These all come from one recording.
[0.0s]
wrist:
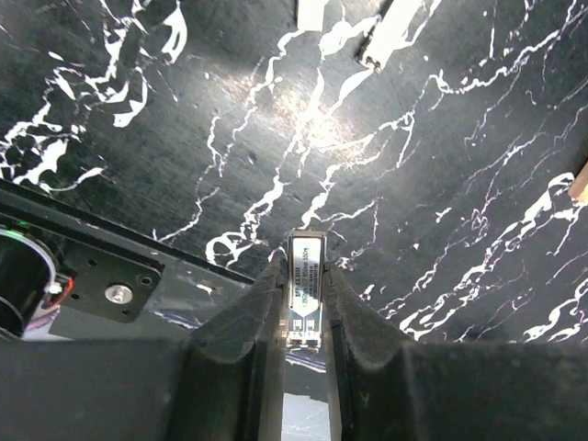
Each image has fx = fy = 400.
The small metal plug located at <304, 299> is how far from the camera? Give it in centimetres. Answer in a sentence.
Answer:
Seen from the camera, the small metal plug located at <304, 299> lies at a depth of 14.5 centimeters.
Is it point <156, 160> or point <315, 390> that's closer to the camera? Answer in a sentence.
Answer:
Comparing point <156, 160> and point <315, 390>, the smaller distance from the camera belongs to point <156, 160>.
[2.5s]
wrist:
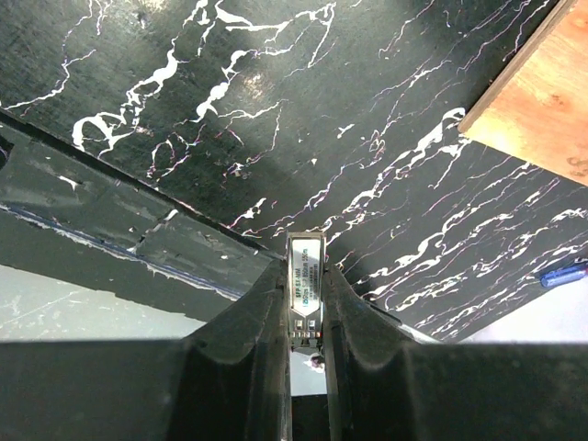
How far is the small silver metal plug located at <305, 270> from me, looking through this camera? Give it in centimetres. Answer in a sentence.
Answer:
The camera sees the small silver metal plug located at <305, 270> at a depth of 14.2 centimeters.
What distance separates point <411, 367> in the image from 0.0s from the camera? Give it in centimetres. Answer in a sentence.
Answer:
In camera coordinates, point <411, 367> in the image from 0.0s has a depth of 3.3 centimeters.
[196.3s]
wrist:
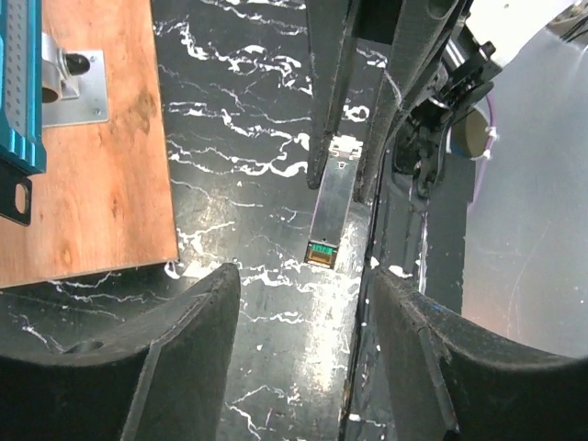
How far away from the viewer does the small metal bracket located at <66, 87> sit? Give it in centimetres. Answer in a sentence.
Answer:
The small metal bracket located at <66, 87> sits 44.4 centimeters from the camera.
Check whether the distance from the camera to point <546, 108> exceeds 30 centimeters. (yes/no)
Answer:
yes
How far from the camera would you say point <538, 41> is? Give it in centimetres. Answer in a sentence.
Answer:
The photo places point <538, 41> at a depth of 62.9 centimeters.
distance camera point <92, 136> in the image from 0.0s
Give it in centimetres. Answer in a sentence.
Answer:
Seen from the camera, point <92, 136> in the image from 0.0s lies at a depth of 24.6 centimeters.
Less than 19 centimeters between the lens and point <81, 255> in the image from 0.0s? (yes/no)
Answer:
no
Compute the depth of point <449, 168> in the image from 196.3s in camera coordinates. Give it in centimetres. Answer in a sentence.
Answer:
Measured from the camera, point <449, 168> in the image from 196.3s is 52.4 centimeters away.
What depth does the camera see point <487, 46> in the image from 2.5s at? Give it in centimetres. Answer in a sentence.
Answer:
The estimated depth of point <487, 46> in the image from 2.5s from the camera is 28.5 centimeters.
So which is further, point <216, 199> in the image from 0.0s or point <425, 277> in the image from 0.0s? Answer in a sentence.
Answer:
For point <216, 199> in the image from 0.0s versus point <425, 277> in the image from 0.0s, the deeper object is point <425, 277> in the image from 0.0s.
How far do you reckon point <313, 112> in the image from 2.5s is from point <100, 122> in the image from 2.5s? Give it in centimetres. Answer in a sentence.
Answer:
Between point <313, 112> in the image from 2.5s and point <100, 122> in the image from 2.5s, the distance is 14.2 centimeters.
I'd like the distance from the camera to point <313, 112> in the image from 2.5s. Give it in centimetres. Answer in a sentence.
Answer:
The distance from the camera to point <313, 112> in the image from 2.5s is 29.0 centimeters.
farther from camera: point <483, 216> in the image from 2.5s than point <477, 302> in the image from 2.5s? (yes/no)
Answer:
no
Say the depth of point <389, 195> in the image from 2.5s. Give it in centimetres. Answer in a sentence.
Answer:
The distance between the lens and point <389, 195> in the image from 2.5s is 37.9 centimeters.
